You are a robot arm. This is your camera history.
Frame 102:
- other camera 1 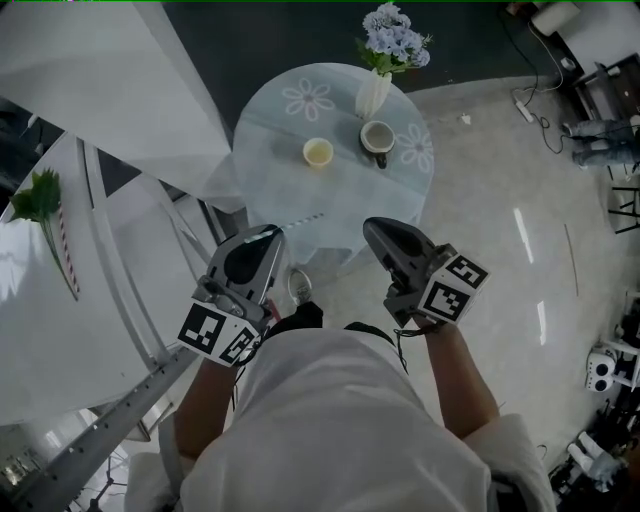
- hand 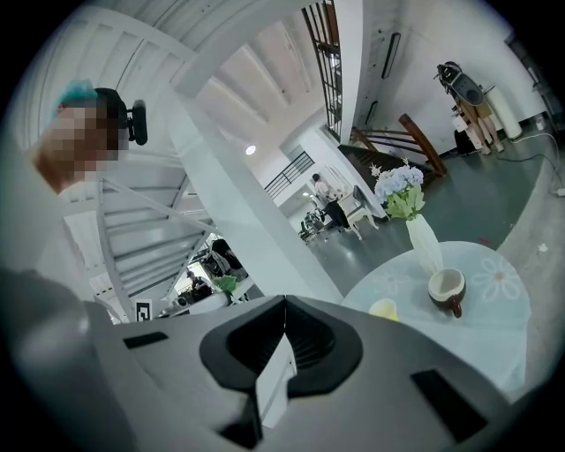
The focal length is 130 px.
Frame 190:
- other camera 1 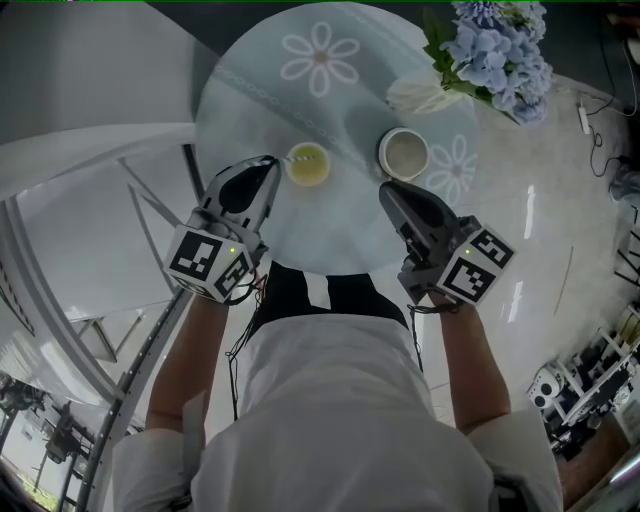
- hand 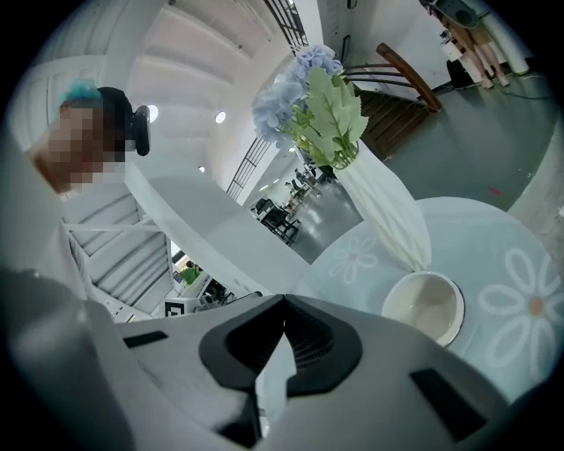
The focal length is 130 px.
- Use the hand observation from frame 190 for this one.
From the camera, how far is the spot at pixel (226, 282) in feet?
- 1.6 feet
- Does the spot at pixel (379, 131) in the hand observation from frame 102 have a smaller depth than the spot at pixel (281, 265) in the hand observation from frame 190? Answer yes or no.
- No
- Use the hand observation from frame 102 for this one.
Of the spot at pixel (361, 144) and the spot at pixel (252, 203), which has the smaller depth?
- The spot at pixel (252, 203)
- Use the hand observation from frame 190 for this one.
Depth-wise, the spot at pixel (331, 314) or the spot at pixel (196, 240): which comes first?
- The spot at pixel (331, 314)
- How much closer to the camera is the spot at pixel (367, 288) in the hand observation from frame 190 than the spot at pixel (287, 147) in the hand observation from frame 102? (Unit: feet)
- 16.9 feet
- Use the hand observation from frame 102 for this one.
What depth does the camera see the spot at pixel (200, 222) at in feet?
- 1.9 feet
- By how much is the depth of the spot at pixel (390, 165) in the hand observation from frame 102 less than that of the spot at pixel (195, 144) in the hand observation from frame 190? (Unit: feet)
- 4.9 feet
